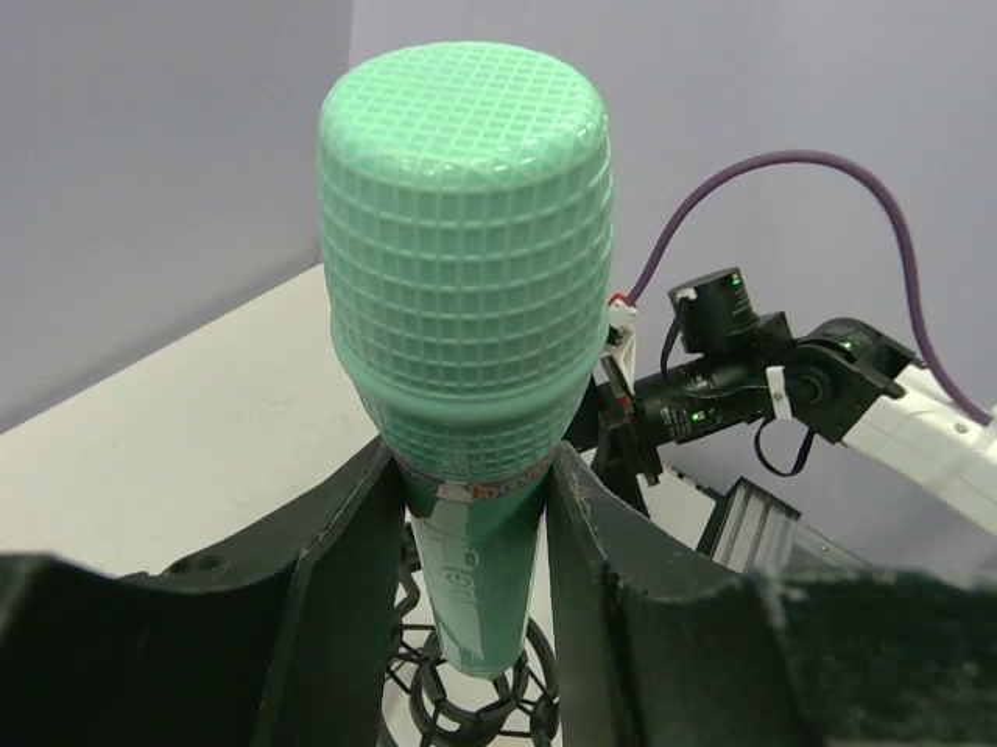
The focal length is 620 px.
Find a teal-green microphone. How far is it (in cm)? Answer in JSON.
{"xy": [465, 179], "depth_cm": 6.7}
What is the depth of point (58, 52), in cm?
52.0
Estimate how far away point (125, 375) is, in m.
0.75
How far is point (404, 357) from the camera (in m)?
0.09
